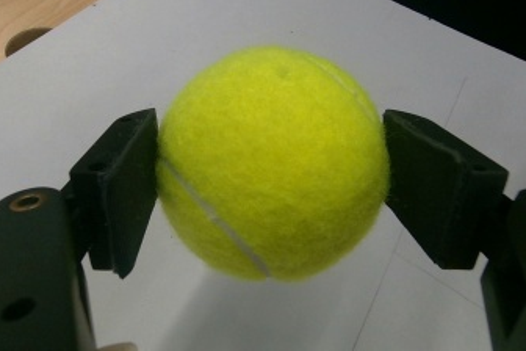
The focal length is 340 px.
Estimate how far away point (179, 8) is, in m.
0.30
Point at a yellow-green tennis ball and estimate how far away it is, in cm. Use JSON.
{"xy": [273, 159], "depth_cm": 6.5}
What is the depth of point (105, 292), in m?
0.18
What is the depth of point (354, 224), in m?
0.07
